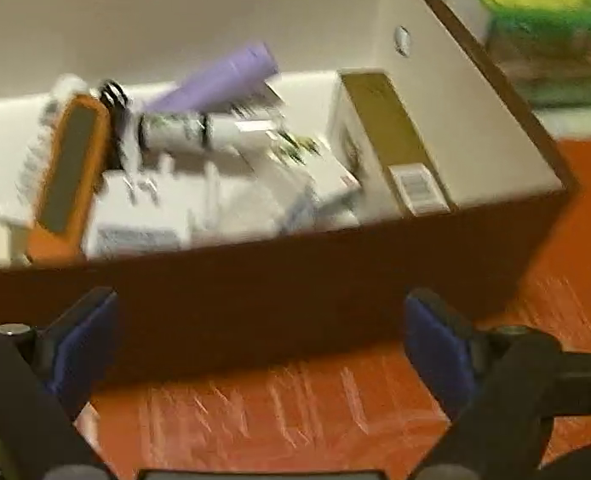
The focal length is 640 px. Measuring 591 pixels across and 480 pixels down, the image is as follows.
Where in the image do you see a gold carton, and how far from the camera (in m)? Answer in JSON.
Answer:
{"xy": [393, 141], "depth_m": 0.375}

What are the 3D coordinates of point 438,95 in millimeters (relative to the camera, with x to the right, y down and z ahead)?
(96, -94, 408)

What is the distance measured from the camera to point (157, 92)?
46.2 centimetres

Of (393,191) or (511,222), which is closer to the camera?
(511,222)

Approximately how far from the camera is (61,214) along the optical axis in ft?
1.06

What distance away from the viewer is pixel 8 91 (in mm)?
428

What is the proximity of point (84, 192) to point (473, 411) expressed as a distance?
29.8cm

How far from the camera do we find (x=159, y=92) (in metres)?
0.46

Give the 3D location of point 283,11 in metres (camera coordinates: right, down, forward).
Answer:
(-0.008, -0.166, 0.442)

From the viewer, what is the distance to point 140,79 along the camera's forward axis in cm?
45.6

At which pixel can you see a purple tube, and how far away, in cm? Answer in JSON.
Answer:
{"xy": [223, 77], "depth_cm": 40.1}

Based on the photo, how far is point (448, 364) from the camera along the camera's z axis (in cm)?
11.1

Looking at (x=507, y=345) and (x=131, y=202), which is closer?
(x=507, y=345)

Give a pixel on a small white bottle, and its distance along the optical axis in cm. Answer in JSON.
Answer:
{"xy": [189, 133], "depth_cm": 39.0}

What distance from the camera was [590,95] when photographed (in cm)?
50.8

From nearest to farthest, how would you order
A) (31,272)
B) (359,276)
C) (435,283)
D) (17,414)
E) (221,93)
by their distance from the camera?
(17,414)
(31,272)
(359,276)
(435,283)
(221,93)

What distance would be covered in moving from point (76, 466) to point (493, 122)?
33.3 centimetres

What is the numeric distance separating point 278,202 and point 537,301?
0.18 m

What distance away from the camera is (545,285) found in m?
0.40

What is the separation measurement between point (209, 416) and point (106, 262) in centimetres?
12.2
